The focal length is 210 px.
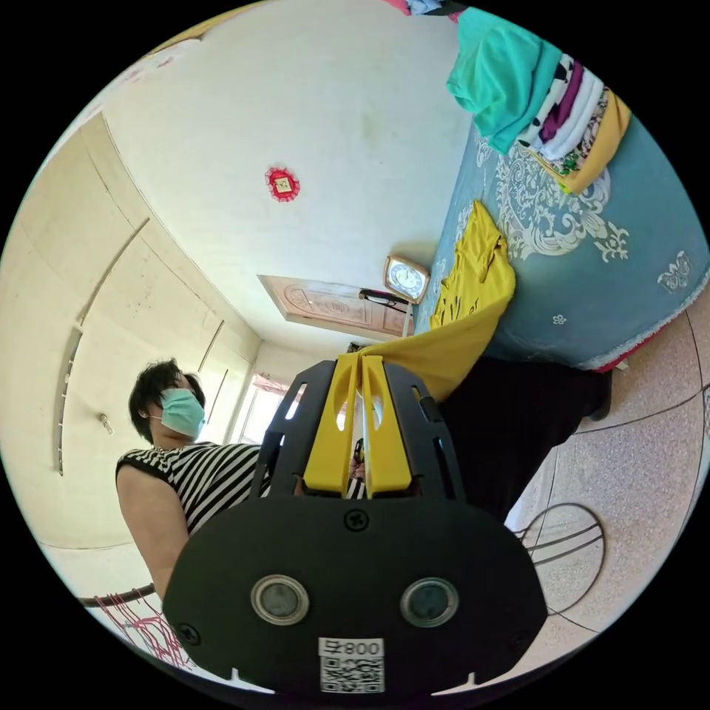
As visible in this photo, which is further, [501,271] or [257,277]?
[257,277]

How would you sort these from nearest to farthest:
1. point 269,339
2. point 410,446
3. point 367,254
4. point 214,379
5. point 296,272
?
point 410,446 → point 367,254 → point 296,272 → point 214,379 → point 269,339

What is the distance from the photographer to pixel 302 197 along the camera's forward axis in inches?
46.52

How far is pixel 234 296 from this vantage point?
9.277ft

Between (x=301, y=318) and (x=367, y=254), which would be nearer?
(x=367, y=254)

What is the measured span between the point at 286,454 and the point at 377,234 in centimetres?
163.6

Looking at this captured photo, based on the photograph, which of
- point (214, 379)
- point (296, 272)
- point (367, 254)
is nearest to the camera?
point (367, 254)

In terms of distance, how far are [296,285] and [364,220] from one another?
131.3 cm

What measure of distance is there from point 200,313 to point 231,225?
1.61 metres

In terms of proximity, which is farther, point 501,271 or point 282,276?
point 282,276

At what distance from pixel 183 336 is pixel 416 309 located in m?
3.00

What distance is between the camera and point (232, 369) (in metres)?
3.52

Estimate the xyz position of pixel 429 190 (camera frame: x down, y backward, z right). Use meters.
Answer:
(-1.010, -0.939, 0.429)

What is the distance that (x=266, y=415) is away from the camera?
3.93 metres

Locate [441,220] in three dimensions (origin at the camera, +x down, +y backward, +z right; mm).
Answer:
(-914, -1106, 554)

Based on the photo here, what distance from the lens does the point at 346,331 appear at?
3033mm

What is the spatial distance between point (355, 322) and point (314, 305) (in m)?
0.60

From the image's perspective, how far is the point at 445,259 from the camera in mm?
1009

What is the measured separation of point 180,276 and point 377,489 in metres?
3.25

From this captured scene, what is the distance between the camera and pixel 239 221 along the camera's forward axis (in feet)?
4.77

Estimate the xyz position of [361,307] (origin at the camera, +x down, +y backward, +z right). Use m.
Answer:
(-0.654, -2.461, 0.053)

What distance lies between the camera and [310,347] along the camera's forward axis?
392.8cm

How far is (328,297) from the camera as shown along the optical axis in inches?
95.81
